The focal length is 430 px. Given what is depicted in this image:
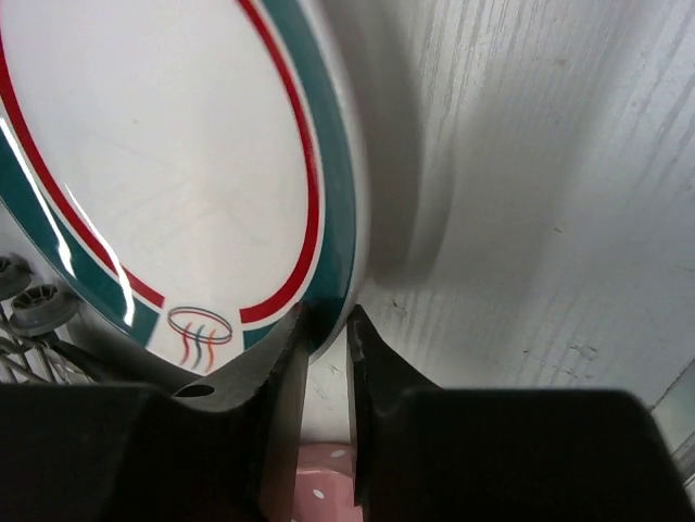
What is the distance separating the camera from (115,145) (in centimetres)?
16.5

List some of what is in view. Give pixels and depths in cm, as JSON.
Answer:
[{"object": "teal-rimmed plate", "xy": [163, 163], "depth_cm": 15.9}]

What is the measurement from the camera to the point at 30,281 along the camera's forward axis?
280mm

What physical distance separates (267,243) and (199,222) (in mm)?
33

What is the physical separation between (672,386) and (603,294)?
0.04 m

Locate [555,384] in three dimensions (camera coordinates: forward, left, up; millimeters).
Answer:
(138, -68, -38)

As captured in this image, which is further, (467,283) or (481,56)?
(467,283)

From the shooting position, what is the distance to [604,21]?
0.09 meters

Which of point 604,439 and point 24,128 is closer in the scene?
point 604,439

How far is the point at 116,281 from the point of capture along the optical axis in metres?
0.20

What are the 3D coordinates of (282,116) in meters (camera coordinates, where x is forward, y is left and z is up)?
(0.125, 0.019, 0.044)

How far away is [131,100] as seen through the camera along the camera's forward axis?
0.491 ft

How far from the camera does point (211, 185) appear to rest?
153mm

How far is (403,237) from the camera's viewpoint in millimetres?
138

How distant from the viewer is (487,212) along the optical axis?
0.12m

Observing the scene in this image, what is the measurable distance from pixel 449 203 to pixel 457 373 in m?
0.07

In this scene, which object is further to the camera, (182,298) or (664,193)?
(182,298)

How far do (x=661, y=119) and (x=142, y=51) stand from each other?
148 millimetres
